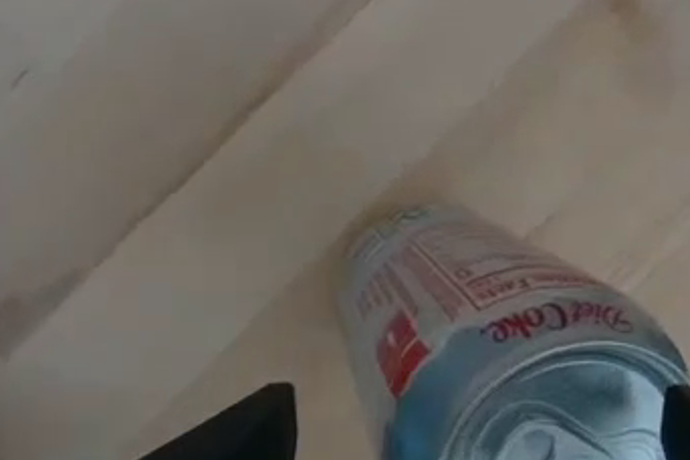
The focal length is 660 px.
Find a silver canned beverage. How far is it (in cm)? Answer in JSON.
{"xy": [517, 368], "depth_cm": 10.9}
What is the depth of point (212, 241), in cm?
21.3
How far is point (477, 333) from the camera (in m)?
0.116
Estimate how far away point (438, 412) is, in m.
0.112
